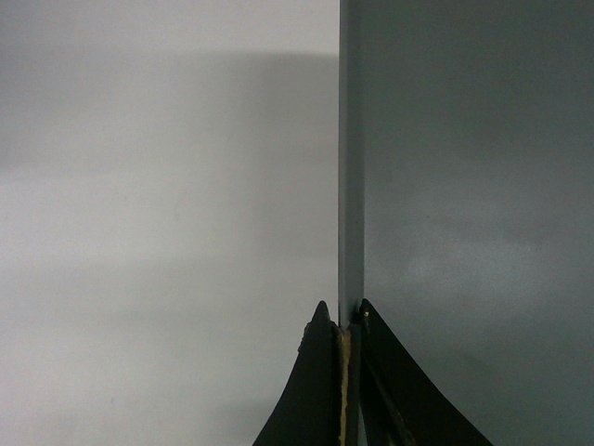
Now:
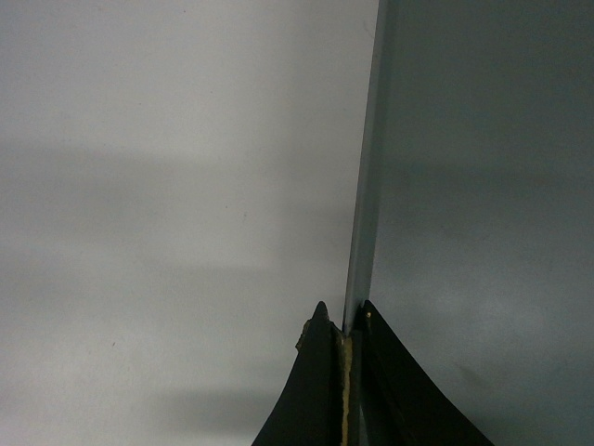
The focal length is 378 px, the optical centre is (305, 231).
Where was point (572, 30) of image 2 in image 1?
out of view
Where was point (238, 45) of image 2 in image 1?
out of view
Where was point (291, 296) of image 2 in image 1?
[212, 96]
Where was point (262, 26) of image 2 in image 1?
out of view
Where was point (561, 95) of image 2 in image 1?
out of view
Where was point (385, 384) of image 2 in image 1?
on the gripper
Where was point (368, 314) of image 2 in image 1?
on the gripper
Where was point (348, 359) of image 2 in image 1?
on the gripper
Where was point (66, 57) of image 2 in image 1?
out of view
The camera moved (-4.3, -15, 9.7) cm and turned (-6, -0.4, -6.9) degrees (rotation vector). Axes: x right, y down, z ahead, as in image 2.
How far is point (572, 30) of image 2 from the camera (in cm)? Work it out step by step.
Same point in image 1: out of view, so can't triangulate
Estimated depth ≈ 11.3 cm
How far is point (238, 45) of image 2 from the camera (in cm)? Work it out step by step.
Same point in image 1: out of view, so can't triangulate
Estimated depth ≈ 16.2 cm
